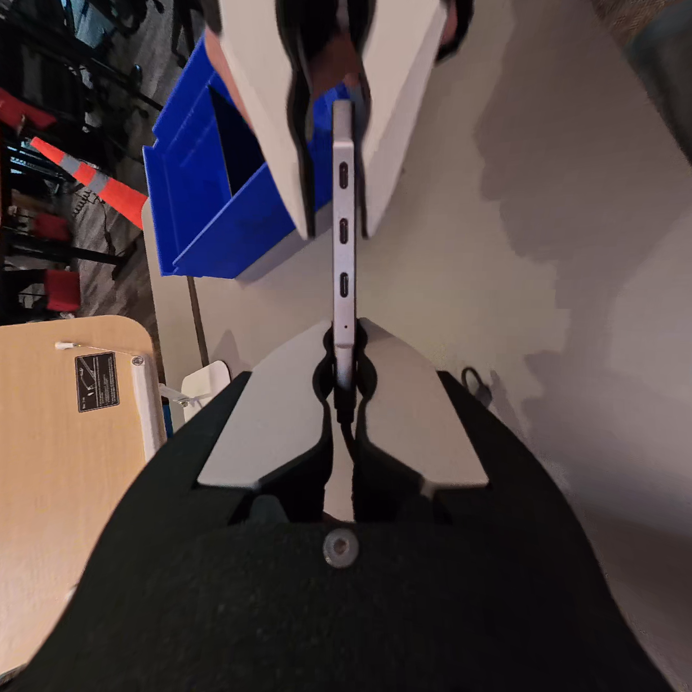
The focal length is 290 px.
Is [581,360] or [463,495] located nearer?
[463,495]

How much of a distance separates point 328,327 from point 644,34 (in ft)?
1.264

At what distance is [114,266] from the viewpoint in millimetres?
2809

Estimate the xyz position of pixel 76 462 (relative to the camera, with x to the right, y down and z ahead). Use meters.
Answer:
(-0.302, 0.130, 0.326)

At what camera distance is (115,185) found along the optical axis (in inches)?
63.50

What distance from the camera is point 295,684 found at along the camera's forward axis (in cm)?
3.6

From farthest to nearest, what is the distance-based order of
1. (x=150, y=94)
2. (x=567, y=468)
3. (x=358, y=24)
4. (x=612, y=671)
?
(x=150, y=94) > (x=567, y=468) > (x=358, y=24) > (x=612, y=671)

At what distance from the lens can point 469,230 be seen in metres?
0.255

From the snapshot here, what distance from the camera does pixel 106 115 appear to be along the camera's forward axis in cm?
268.9

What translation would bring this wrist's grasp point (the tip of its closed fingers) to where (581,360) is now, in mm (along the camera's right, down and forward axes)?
(171, 20, 66)

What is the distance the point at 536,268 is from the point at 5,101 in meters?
3.153

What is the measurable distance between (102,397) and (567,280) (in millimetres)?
493

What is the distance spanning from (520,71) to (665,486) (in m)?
0.318

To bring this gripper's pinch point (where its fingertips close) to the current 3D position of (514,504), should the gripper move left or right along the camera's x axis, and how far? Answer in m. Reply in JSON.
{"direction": "right", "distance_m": 0.036}

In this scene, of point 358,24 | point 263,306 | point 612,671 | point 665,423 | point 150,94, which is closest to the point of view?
point 612,671

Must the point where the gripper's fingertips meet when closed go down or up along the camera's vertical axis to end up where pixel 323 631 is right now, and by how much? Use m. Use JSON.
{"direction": "down", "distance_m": 0.050}

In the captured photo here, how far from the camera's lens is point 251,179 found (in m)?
0.273

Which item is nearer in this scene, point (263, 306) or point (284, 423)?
point (284, 423)

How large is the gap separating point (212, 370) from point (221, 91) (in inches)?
15.66

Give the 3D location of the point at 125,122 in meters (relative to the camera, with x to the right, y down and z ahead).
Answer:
(-1.969, -1.991, 2.589)

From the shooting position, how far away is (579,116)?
0.689 feet

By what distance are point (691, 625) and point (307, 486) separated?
280mm

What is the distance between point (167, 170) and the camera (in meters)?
0.440

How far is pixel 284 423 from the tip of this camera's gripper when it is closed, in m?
0.075

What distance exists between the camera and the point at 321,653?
0.127 ft

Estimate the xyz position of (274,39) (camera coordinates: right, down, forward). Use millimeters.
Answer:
(-22, -94, 89)

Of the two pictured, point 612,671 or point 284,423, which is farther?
point 284,423
